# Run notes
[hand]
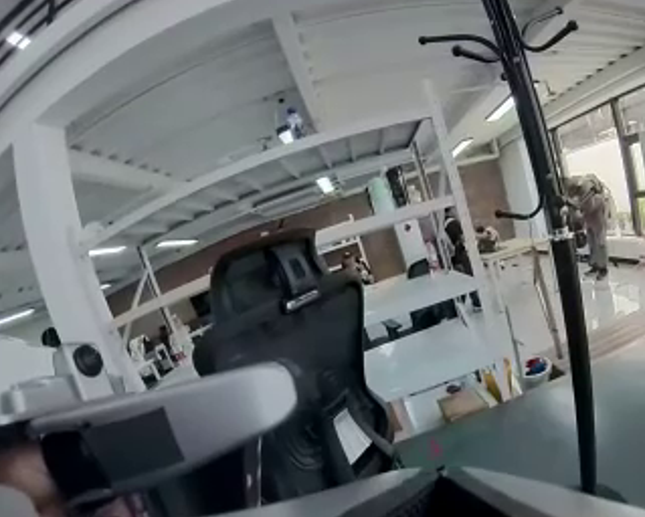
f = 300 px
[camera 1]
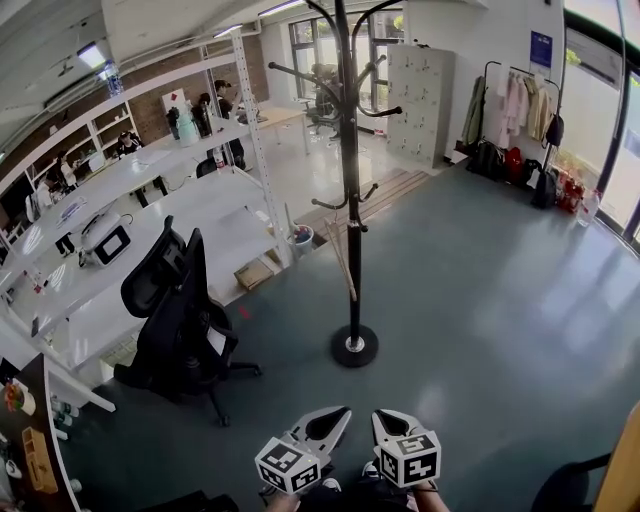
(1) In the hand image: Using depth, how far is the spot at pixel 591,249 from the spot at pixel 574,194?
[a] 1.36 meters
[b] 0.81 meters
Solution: b
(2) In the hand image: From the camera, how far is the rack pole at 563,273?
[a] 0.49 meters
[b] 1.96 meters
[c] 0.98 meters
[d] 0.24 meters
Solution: a
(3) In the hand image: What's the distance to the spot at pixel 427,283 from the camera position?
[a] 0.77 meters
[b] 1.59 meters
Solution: b
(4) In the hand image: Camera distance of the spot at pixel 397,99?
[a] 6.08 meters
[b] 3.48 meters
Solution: b
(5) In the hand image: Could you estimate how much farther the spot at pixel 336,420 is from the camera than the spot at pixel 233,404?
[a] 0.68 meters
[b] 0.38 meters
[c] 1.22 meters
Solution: a
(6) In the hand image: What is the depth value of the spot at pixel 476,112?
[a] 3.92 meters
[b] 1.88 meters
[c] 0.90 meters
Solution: a
